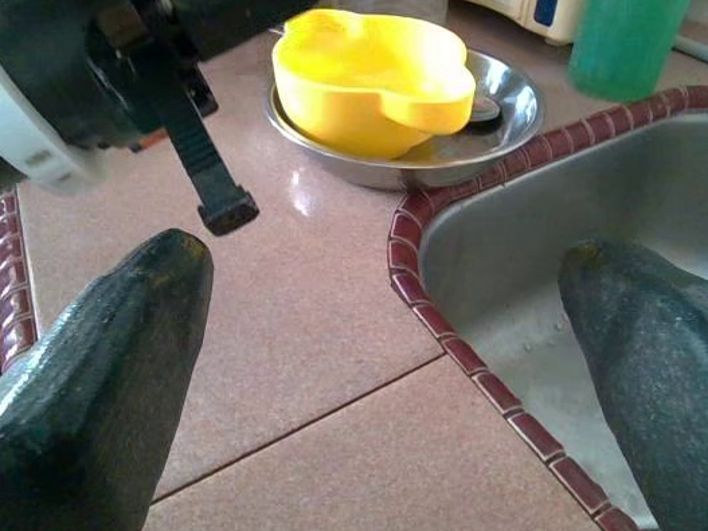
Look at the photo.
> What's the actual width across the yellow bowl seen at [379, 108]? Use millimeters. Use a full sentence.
The yellow bowl seen at [379, 108] is approximately 104 mm in width.
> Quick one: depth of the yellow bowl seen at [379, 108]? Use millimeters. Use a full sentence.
The yellow bowl seen at [379, 108] has a depth from the camera of 273 mm.
